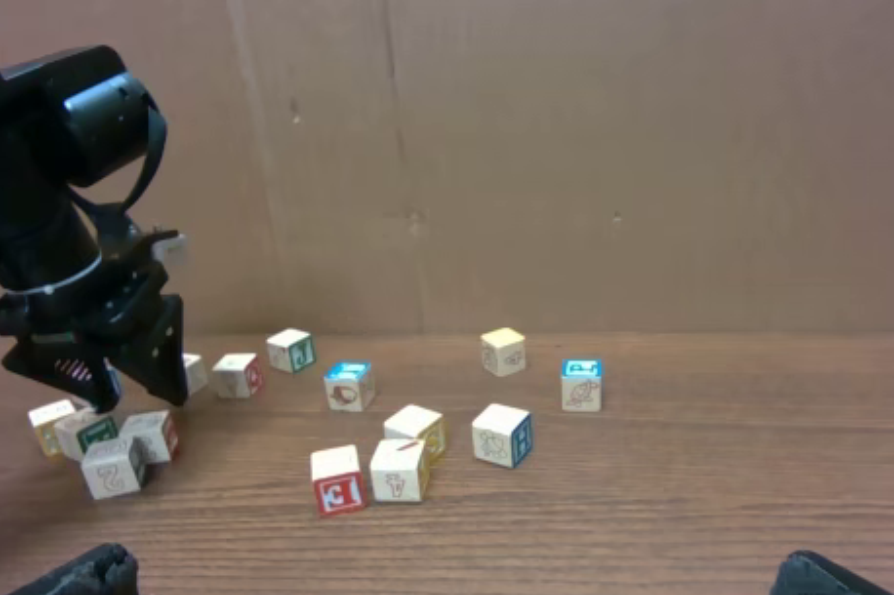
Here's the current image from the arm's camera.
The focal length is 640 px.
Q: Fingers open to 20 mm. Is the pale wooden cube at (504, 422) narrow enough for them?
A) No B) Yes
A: A
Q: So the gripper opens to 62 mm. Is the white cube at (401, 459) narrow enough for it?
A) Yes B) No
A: A
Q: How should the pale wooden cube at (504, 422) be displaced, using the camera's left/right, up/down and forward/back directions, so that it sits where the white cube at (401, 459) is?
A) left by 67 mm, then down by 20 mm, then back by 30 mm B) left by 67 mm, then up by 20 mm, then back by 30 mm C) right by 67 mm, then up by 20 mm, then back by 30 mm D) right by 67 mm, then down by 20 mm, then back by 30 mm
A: A
